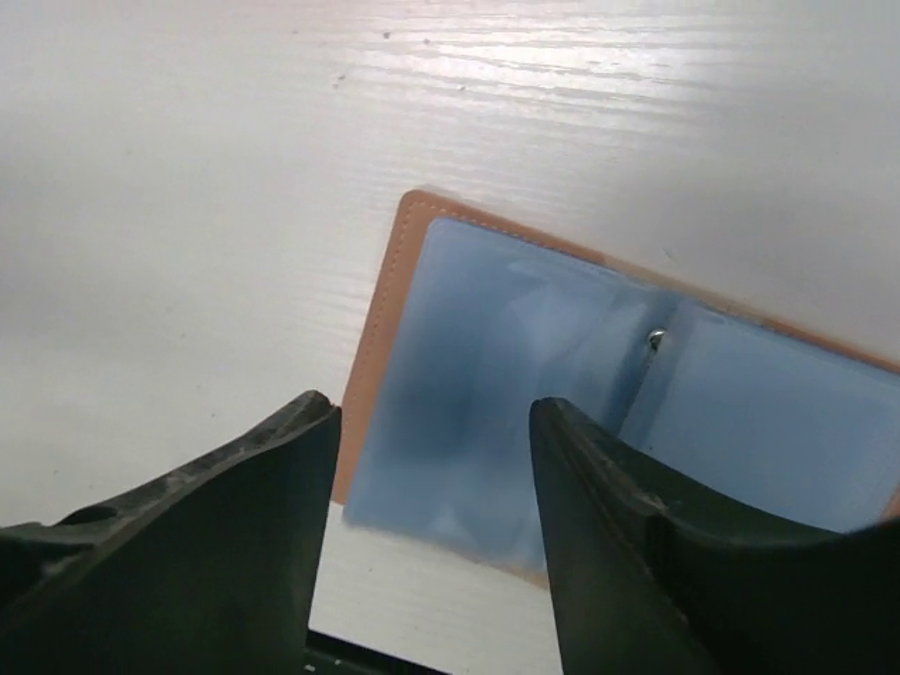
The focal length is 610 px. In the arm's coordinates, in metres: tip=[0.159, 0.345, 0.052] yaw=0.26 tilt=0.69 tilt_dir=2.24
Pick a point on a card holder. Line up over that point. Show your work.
Card holder: at (710, 408)
Spot straight below the gripper: (468, 370)
Error right in the image ≈ 0.067 m
Error up in the image ≈ -0.004 m
Image right, in the arm's axes = (cos(yaw), sin(yaw)) = (cos(0.26), sin(0.26)) = (0.966, 0.257)
Image up, in the arm's axes = (-sin(yaw), cos(yaw)) = (-0.257, 0.966)
Move = error right × image right + error up × image up = 0.067 × (0.966, 0.257) + (-0.004) × (-0.257, 0.966) = (0.066, 0.013) m
Target = tip + move = (0.159, 0.345) + (0.066, 0.013) = (0.225, 0.358) m
Length of the move = √(0.066² + 0.013²) = 0.067 m
Already lined up (within 0.02 m)? 0.067 ≥ 0.02, so no
